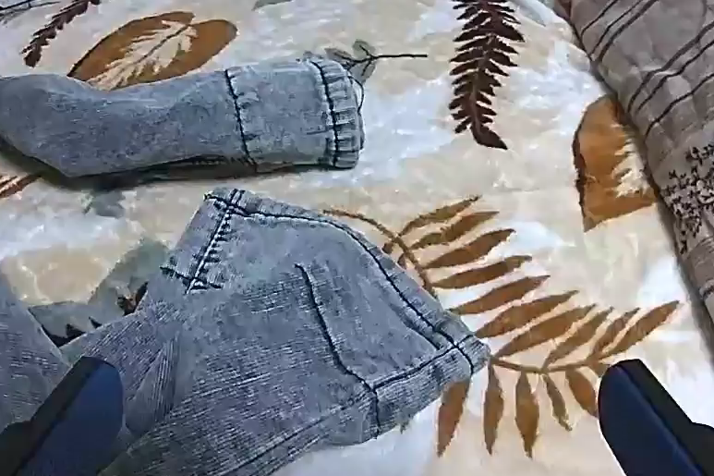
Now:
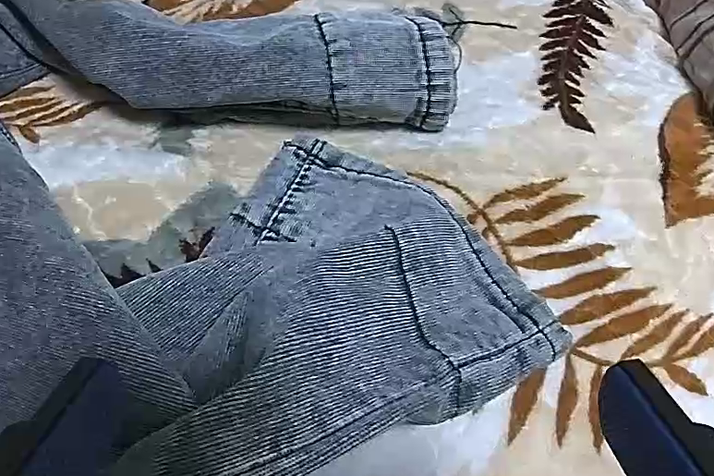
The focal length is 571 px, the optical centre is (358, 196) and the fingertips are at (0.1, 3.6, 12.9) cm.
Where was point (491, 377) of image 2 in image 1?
[409, 395]
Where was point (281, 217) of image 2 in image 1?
[206, 266]
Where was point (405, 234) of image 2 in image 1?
[315, 270]
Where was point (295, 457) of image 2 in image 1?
out of view
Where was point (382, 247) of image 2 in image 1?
[293, 284]
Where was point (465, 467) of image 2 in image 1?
out of view
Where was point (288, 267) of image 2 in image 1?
[206, 312]
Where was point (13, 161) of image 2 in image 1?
out of view
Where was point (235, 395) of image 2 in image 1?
[161, 430]
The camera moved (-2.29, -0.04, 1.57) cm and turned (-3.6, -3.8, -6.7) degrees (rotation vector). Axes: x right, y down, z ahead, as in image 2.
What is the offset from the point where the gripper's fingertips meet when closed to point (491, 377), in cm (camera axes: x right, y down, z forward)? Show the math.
In image 1: (409, 395)
Lens distortion: too large to triangulate
Estimated depth ~ 19.3 cm
Right of the camera ~ 4.8 cm
Down from the camera ~ 6.5 cm
From the fingertips = (right, down, depth) - fingertips = (4.8, 6.5, 19.3) - (0.1, 3.6, 12.9) = (4.7, 2.9, 6.4) cm
Between the fingers? no
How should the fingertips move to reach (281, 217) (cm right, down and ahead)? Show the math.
In image 1: (206, 266)
Lens distortion: too large to triangulate
Estimated depth ~ 26.5 cm
Right of the camera = (x - centre x) * depth / focal length = (281 - 358) * 26.5 / 571 = -3.6 cm
Down from the camera = (y - centre y) * depth / focal length = (217 - 196) * 26.5 / 571 = 1.0 cm
From the fingertips = (right, down, depth) - fingertips = (-3.6, 1.0, 26.5) - (0.1, 3.6, 12.9) = (-3.7, -2.6, 13.6) cm
Between the fingers? no
